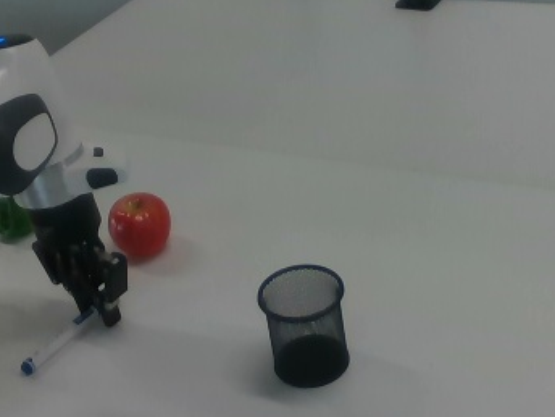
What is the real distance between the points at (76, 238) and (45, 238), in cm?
3.3
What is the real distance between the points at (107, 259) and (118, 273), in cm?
2.4
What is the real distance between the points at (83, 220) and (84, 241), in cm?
2.5
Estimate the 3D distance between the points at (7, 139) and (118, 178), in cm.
15.9
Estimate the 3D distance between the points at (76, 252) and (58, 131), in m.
0.153
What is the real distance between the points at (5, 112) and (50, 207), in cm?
17.0
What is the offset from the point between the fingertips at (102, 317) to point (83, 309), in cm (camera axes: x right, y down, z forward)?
-2.4, -1.0, 0.1
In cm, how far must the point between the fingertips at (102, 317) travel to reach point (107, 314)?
3.2
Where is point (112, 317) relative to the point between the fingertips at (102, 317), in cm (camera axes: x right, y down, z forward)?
1.7, -0.4, -3.1
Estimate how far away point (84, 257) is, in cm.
109.9
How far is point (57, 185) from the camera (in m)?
1.036
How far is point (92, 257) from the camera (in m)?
1.092
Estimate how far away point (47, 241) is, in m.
1.078
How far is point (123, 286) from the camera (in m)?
1.118
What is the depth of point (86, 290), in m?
1.174
